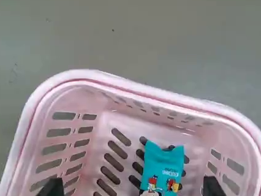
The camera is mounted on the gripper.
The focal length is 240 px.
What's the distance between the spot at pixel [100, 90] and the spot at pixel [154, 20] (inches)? 7.5
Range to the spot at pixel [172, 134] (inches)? 12.7
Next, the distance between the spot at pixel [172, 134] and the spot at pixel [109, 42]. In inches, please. 6.3
